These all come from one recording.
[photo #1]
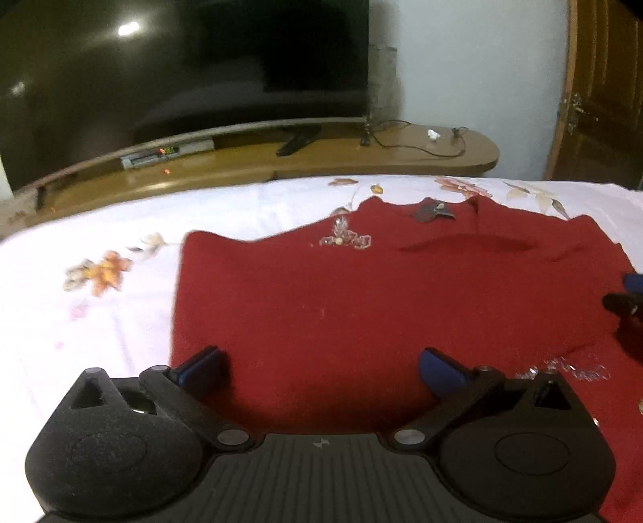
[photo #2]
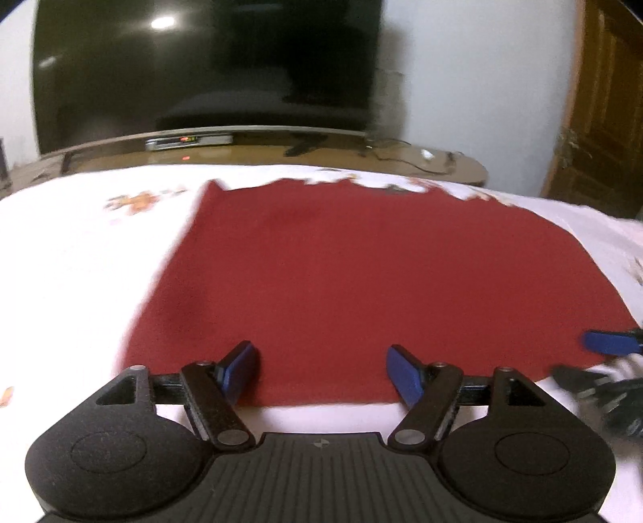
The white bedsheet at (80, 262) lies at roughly 0.19m from the camera.
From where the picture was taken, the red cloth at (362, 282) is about 0.20m away.
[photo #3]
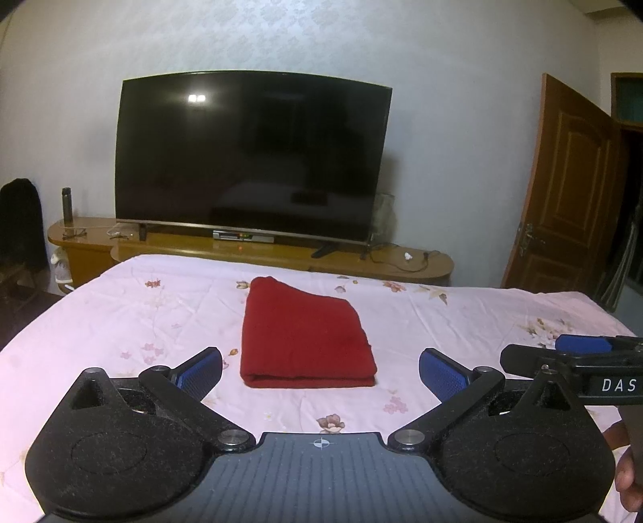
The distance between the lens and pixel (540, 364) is 0.13m.
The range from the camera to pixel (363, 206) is 1.22m.
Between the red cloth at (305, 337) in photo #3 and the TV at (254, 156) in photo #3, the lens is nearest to the red cloth.
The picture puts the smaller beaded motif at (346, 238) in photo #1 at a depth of 0.24m.
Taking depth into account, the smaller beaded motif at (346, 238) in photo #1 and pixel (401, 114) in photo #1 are 0.94m apart.
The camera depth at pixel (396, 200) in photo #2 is 0.32m.
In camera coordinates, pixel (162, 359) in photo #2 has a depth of 0.14m.
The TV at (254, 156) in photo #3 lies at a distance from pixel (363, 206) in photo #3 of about 0.49m.
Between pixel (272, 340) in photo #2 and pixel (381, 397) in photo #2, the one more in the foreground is pixel (381, 397) in photo #2.
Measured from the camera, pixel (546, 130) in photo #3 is 1.21m away.
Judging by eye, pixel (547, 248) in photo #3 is 1.47m from the camera.
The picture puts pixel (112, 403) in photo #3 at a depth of 0.06m.
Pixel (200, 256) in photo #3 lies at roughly 1.11m from the camera.
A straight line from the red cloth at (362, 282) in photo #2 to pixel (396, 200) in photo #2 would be 0.16m long.
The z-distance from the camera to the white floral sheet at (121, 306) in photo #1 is 0.18m.
